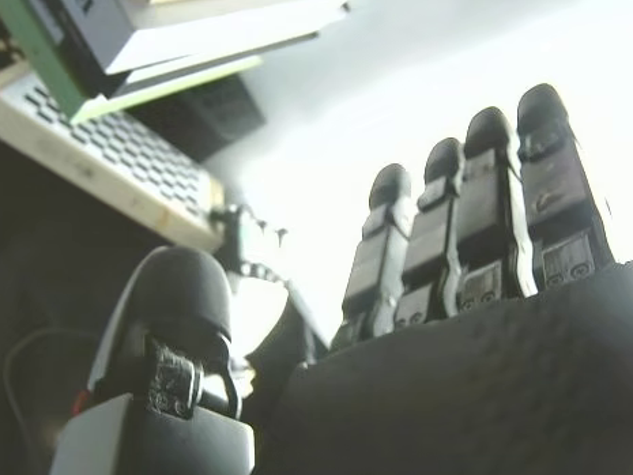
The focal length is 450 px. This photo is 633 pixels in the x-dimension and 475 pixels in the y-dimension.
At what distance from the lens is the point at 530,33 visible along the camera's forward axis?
34.4 centimetres

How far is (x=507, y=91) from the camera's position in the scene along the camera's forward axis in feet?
1.240

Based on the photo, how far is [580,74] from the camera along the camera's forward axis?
33.4 centimetres

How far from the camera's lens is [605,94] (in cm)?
32.9

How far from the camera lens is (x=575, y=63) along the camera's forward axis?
0.333m

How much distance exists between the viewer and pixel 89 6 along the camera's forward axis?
0.654 ft

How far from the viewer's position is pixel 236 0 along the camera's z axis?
21.8cm

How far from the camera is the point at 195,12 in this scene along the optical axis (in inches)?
8.05
